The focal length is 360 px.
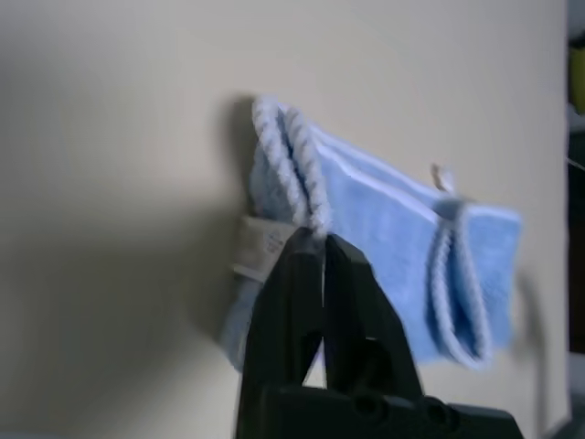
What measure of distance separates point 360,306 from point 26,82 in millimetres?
138

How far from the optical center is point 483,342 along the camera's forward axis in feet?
0.863

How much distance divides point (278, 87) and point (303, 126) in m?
0.067

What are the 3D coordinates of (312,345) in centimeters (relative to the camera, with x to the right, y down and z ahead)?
(0.5, 2.9, 8.5)

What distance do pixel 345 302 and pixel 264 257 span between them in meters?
0.056

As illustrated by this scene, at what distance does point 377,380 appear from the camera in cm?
8.1

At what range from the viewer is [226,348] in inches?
6.78

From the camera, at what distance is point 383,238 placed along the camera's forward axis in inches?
8.74

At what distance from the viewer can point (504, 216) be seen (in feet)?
1.062

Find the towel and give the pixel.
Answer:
(392, 229)

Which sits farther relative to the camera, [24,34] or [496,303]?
[496,303]

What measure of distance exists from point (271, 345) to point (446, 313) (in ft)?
0.719

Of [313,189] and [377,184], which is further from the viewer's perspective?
[377,184]

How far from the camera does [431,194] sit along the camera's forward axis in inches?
11.53

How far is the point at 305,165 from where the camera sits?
5.60 inches

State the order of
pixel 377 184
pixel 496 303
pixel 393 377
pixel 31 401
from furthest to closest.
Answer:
1. pixel 496 303
2. pixel 377 184
3. pixel 31 401
4. pixel 393 377

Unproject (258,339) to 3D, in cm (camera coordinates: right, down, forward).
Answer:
(-0.8, 2.7, 8.1)

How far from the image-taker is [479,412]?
0.064m

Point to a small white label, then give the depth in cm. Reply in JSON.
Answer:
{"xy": [260, 246], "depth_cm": 15.1}
